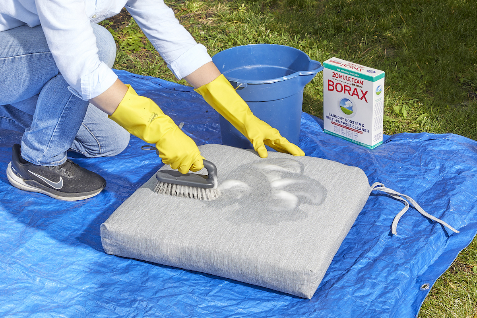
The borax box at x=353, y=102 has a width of 0.18 m.
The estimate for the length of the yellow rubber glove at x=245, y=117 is 0.31 m.
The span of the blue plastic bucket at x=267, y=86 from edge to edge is 0.29 m.
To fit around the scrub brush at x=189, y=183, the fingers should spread 0.06 m.
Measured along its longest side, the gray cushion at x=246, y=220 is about 0.60 m.
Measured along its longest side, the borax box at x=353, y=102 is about 0.26 m.
